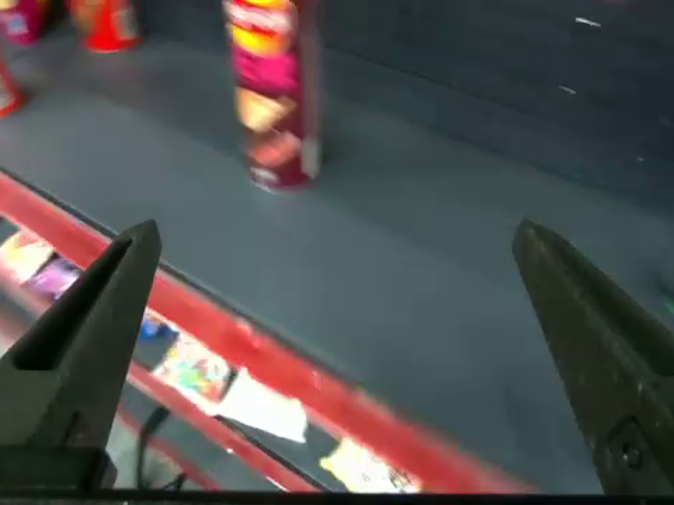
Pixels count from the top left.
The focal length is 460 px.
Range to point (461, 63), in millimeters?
450 millimeters

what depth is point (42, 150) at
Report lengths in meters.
0.440 meters

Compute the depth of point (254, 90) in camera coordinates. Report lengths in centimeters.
33.9 centimeters

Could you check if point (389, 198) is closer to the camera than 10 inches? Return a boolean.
False

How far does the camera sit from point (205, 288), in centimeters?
34.9 centimeters

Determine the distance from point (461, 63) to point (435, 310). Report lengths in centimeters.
24.8 centimeters

